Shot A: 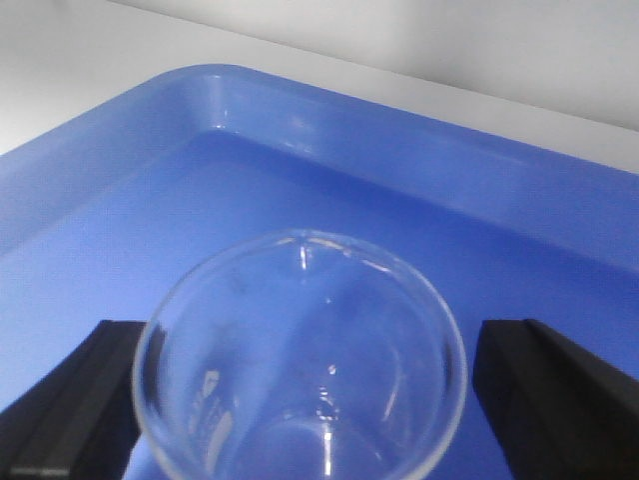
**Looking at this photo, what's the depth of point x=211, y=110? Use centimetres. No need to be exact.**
Point x=211, y=110 sits about 28 cm away.

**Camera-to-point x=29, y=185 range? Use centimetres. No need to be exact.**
About 21 cm from the camera.

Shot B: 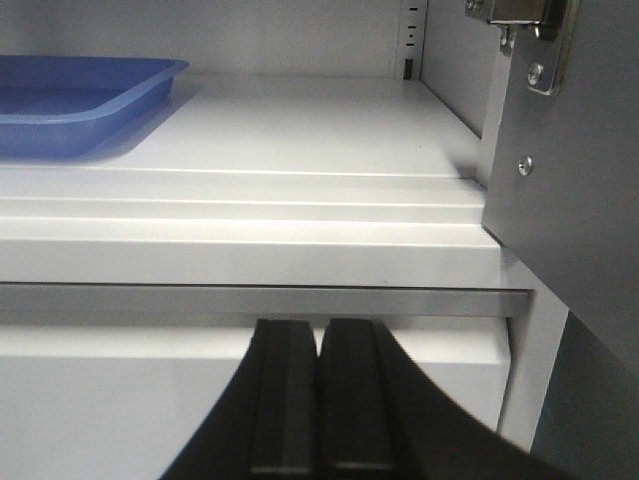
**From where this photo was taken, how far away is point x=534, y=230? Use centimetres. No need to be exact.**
Around 21 cm.

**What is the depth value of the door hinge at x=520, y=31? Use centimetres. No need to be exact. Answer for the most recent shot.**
The camera is 21 cm from the door hinge at x=520, y=31.

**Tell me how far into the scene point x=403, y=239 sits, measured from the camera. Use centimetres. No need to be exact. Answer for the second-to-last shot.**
Depth: 23 cm.

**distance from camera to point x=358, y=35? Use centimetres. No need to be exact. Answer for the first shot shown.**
Maybe 36 cm.

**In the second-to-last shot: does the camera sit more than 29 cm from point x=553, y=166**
No.

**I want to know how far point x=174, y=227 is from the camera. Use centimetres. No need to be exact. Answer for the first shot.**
Approximately 23 cm.

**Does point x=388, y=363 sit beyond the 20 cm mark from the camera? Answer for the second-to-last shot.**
No.

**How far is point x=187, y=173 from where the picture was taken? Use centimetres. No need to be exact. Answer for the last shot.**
I'd estimate 30 cm.

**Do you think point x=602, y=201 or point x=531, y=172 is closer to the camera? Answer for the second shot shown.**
Point x=602, y=201 sits closer.

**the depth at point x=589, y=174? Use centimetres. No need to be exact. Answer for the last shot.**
Estimated at 17 cm.

